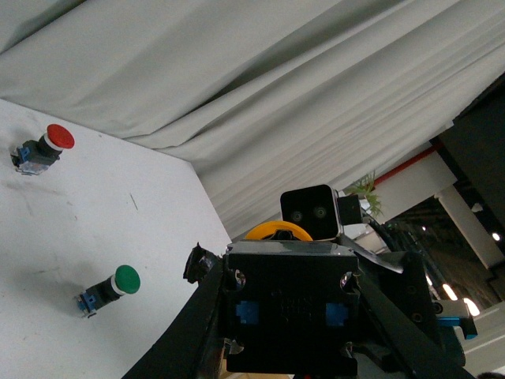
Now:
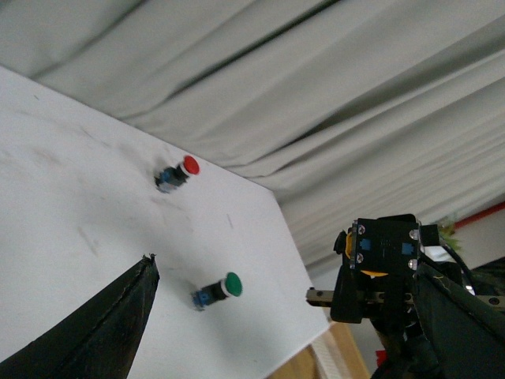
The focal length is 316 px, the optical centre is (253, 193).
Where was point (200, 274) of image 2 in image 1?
[89, 271]
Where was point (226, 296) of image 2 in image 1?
[119, 295]
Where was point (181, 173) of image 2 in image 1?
[48, 148]
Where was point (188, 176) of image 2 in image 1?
[59, 151]
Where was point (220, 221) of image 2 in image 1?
[119, 202]
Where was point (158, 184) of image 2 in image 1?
[18, 164]
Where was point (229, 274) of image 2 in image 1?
[121, 268]
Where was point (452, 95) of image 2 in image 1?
[365, 48]
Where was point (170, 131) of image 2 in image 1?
[33, 94]
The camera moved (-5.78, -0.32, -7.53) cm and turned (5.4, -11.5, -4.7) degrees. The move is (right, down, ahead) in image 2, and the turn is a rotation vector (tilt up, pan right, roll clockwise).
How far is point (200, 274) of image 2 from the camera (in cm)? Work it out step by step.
Same point in image 1: (89, 271)
Lens distortion: small
Without the rotation = (89, 271) rotated by (-5.4, 11.5, 4.7) degrees = (153, 285)
Disparity in x = 153 - 200 = -47 px
Pixels from centre = 153 - 253 = -100 px
Depth = (focal length * move right - pixels from centre * move ahead) / disparity = (316 * (-5.78) - (-100) * (-7.53)) / (-47) = (-1826.48 - 753) / (-47) = -2579.48 / (-47) = 54.9 cm
